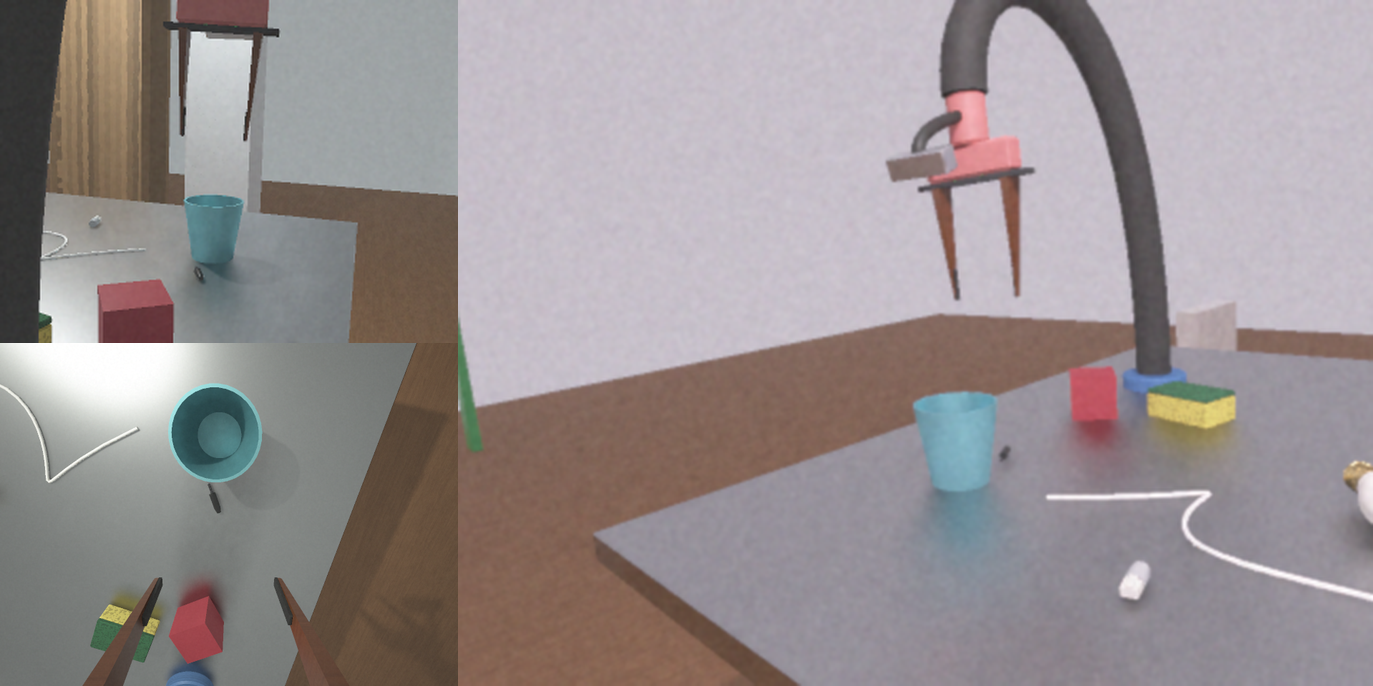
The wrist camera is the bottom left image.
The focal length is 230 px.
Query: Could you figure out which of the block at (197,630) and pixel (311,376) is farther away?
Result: block at (197,630)
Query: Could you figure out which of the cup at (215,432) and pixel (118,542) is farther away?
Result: pixel (118,542)
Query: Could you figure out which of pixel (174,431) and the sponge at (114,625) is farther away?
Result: sponge at (114,625)
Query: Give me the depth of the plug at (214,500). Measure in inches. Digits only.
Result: 12.0
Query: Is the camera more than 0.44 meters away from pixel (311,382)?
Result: no
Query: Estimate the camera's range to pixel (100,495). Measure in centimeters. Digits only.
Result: 31.5
